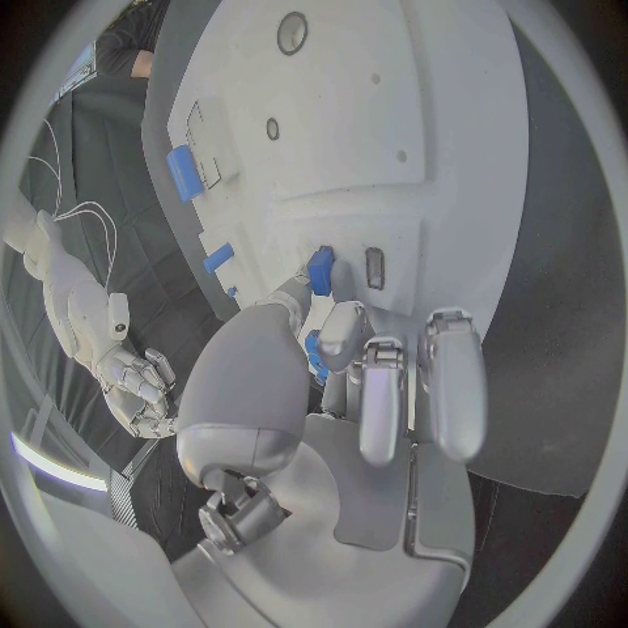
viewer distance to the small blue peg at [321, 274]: 11.0 centimeters
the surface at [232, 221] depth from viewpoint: 18.7 centimeters
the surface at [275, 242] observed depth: 16.0 centimeters
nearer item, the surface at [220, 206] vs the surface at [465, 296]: The surface at [465, 296]
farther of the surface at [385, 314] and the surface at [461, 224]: The surface at [385, 314]
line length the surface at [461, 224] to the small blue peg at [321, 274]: 8.3 centimeters
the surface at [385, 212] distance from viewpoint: 8.7 centimeters
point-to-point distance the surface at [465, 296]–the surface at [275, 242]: 15.5 centimeters
